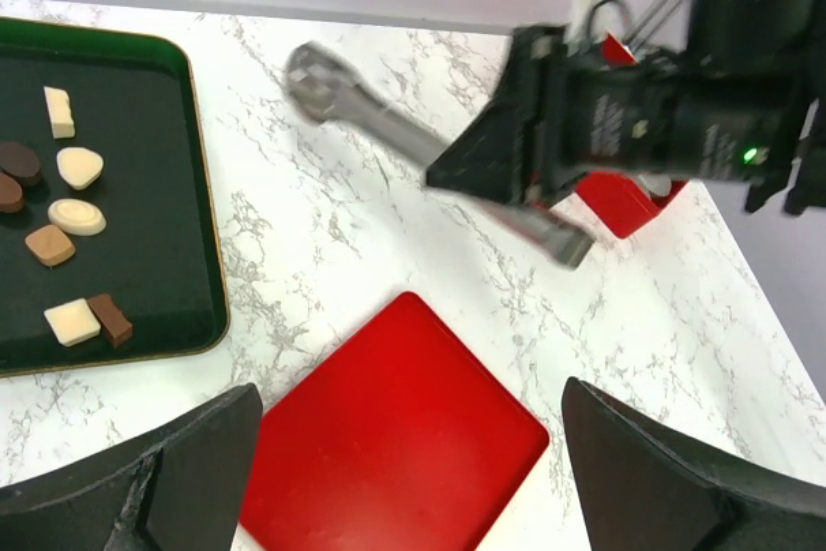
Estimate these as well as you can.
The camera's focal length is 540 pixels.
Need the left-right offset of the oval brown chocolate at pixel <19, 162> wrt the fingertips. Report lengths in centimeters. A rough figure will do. 30 centimeters to the left
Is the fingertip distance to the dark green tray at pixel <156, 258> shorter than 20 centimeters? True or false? False
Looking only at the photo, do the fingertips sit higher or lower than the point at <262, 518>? Higher
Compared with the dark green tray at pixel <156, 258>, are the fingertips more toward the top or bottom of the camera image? Bottom
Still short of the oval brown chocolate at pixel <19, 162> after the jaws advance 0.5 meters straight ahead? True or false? False
